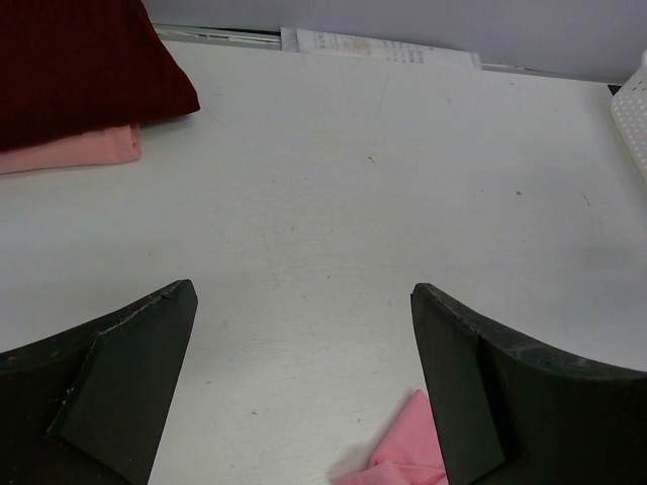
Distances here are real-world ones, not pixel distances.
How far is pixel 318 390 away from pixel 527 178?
0.400m

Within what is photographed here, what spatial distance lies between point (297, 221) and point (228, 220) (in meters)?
0.072

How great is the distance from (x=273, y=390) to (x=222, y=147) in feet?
0.859

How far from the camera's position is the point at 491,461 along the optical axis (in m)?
0.082

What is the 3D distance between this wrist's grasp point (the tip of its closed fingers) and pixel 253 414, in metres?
0.234

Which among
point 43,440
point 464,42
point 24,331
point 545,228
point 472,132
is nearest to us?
point 43,440

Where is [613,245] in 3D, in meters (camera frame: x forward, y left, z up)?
(0.522, -0.395, 0.002)

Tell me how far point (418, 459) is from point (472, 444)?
0.289 meters

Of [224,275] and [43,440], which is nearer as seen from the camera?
[43,440]

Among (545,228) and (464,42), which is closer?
(545,228)

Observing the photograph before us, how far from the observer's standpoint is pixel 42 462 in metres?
0.072

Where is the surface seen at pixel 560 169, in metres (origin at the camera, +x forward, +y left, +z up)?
(0.557, -0.346, 0.109)

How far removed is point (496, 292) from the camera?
1.469ft

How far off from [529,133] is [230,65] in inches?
16.83

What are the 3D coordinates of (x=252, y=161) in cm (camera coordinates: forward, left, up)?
(44.0, 7.1, 9.5)

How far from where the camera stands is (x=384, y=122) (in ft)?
1.675

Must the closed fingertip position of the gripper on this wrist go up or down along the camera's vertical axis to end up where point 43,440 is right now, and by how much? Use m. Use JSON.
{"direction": "down", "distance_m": 0.018}

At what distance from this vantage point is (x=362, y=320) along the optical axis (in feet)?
1.300

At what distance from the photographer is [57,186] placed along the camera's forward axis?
0.378 metres

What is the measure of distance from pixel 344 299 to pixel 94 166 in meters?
0.284

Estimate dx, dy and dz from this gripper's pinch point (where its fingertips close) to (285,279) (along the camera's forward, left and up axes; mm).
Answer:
(245, 25, -16)

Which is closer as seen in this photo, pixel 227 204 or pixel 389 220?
pixel 227 204

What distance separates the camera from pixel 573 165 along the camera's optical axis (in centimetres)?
56.6

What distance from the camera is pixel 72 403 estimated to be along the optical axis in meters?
0.078

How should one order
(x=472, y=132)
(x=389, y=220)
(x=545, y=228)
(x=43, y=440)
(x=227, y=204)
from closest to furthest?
(x=43, y=440) < (x=227, y=204) < (x=389, y=220) < (x=545, y=228) < (x=472, y=132)

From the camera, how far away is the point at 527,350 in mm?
83

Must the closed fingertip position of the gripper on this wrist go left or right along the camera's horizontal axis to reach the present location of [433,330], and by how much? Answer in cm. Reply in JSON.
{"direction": "right", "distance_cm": 4.2}
